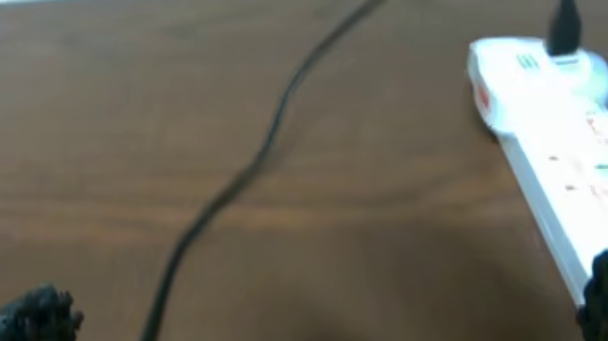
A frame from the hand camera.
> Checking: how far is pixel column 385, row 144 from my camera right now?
33.7 centimeters
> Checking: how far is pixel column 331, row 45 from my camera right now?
43.4 centimeters
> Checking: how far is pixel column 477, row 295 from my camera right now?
25.2 centimeters
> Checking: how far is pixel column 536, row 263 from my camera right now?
26.1 centimeters
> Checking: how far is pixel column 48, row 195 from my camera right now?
33.1 centimeters
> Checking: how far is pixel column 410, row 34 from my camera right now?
43.6 centimeters
